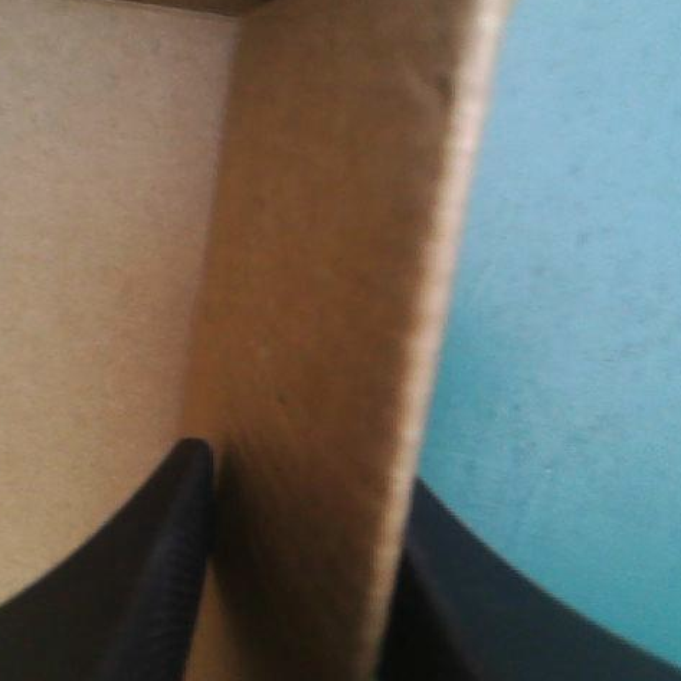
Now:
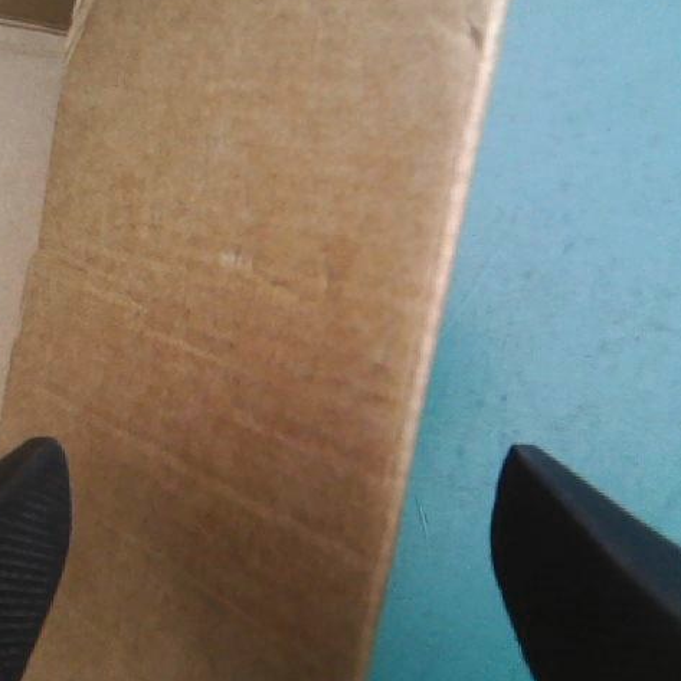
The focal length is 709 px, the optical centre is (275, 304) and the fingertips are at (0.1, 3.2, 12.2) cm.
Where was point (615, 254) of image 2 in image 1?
[637, 244]
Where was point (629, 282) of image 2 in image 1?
[654, 277]
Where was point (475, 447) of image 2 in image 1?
[488, 462]
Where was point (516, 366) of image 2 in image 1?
[528, 372]
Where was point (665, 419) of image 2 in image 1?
out of view
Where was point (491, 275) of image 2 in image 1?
[496, 273]
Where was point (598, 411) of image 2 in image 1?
[622, 421]
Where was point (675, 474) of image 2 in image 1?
out of view
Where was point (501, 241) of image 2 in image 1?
[507, 234]
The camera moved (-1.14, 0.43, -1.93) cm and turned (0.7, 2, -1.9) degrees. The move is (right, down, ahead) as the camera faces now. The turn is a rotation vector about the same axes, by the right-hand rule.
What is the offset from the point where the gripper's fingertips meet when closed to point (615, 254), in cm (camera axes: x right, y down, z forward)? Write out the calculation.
Match in image 1: (637, 244)
Lens distortion: small
With the camera's turn undone = (637, 244) rotated by (-0.7, -2, 1.9) degrees = (608, 265)
Shift in y = 265 - 254 = 11 px
Pixels from centre = 265 - 304 = -39 px
Depth = (focal length * move down - pixels from centre * move ahead) / shift = (709 * 0.43 - (-39) * (-1.93)) / 11 = (304.87 - 75.27) / 11 = 229.6 / 11 = 20.9 cm
Right of the camera = (x - centre x) * depth / focal length = (615 - 275) * 20.9 / 709 = 10.0 cm
Down from the camera = (y - centre y) * depth / focal length = (254 - 304) * 20.9 / 709 = -1.5 cm
Offset = (right, down, depth) - fingertips = (10.0, -1.5, 20.9) - (0.1, 3.2, 12.2) = (9.9, -4.7, 8.7) cm
Between the fingers? no
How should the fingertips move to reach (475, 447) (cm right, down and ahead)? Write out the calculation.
Match in image 1: (488, 462)
Lens distortion: small
With the camera's turn undone = (488, 462) rotated by (-0.7, -2, 1.9) degrees = (456, 476)
Shift in y = 476 - 447 = 29 px
Pixels from centre = 476 - 304 = 172 px
Depth = (focal length * move down - pixels from centre * move ahead) / shift = (709 * 0.43 - 172 * (-1.93)) / 29 = (304.87 - (-331.96)) / 29 = 636.83 / 29 = 22.0 cm
Right of the camera = (x - centre x) * depth / focal length = (475 - 275) * 22.0 / 709 = 6.2 cm
Down from the camera = (y - centre y) * depth / focal length = (447 - 304) * 22.0 / 709 = 4.4 cm
Offset = (right, down, depth) - fingertips = (6.2, 4.4, 22.0) - (0.1, 3.2, 12.2) = (6.1, 1.2, 9.8) cm
Between the fingers? no
